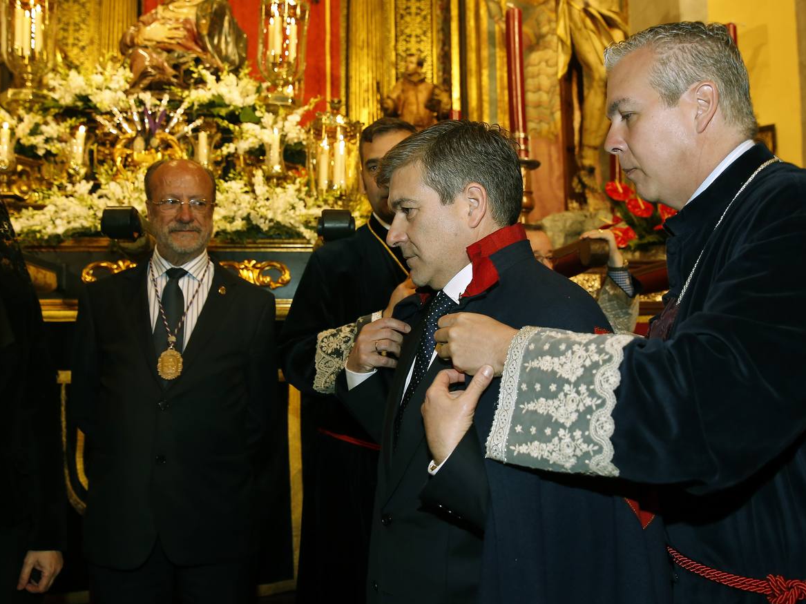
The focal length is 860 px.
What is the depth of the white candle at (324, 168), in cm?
465.6
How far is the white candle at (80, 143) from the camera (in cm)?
476.6
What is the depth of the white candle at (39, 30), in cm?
519.1
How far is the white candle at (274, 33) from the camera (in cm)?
523.8
